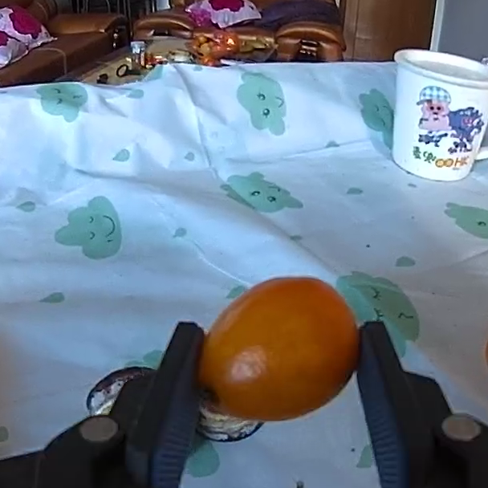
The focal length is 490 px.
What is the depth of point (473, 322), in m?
0.247
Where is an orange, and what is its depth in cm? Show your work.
Position in the image: (278, 352)
Edges: (202, 349), (357, 349)
Size in the image = 357 - 202 = 155 px
Actual size ≈ 3.6 cm
Distance = focal length × actual size / size in the image = 490 × 3.6 / 155 = 11.4 cm
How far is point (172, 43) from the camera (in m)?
2.460
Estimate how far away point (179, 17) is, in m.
3.334
